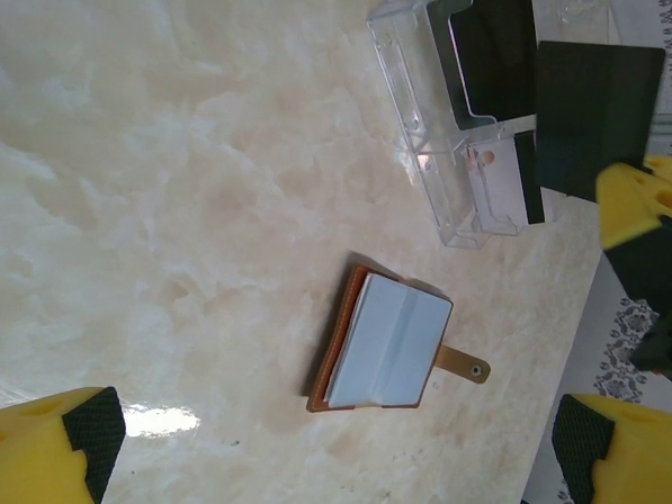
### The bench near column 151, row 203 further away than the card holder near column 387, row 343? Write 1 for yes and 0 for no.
0

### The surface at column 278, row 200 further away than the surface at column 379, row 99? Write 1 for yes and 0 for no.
0

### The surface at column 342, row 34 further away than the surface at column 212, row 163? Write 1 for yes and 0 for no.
1

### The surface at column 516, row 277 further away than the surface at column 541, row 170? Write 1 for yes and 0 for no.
1

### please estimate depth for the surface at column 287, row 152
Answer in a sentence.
It's about 24.7 centimetres away.

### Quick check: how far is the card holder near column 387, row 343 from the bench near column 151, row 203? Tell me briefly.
About 20.7 centimetres.

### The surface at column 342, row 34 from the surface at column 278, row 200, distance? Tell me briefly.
Best guess: 10.5 centimetres.

